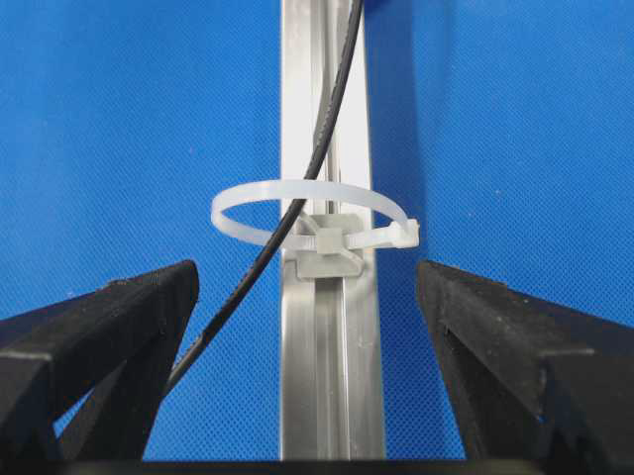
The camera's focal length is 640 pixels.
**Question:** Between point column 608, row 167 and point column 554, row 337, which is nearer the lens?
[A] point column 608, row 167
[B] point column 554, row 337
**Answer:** B

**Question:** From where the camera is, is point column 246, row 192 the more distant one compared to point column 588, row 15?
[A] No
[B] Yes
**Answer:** A

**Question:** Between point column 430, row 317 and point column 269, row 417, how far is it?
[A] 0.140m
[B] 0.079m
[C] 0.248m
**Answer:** B

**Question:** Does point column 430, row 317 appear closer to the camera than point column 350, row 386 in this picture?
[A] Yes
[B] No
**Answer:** A

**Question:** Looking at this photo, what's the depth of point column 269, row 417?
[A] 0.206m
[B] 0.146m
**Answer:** A

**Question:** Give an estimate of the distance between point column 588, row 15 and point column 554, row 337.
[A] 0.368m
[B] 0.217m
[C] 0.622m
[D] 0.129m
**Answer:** B

